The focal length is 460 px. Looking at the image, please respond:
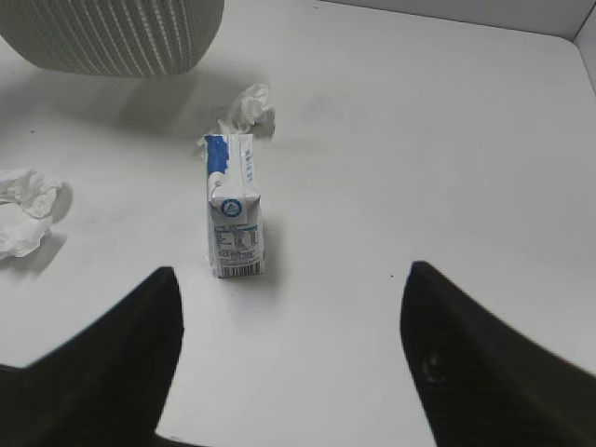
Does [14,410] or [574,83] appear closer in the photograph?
[14,410]

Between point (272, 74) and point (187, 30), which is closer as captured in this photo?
point (187, 30)

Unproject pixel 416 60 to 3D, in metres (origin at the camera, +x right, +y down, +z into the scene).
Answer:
(0.143, -0.179, 0.564)

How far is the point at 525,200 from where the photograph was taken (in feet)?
1.39

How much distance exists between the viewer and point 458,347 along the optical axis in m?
0.09

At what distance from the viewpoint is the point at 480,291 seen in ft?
1.18

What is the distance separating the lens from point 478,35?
0.60 metres

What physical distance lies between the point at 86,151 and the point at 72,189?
0.163ft

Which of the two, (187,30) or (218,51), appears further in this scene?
(218,51)

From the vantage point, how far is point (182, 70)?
1.357 ft

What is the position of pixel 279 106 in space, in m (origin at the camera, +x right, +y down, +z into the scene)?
(-0.022, -0.109, 0.500)

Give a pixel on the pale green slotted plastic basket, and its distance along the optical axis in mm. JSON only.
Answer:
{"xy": [116, 33], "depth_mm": 378}

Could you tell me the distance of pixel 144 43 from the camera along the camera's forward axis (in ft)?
1.26

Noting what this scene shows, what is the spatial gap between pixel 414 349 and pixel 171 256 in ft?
0.95

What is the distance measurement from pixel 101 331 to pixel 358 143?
401 millimetres

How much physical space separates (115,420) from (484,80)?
0.56 m

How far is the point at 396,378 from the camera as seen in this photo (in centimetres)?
31.4

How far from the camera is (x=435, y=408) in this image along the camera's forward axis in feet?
0.33

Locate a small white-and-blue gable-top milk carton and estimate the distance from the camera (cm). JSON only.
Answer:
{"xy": [233, 207], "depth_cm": 28.8}

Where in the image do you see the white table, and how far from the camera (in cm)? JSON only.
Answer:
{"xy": [419, 140], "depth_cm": 47.2}
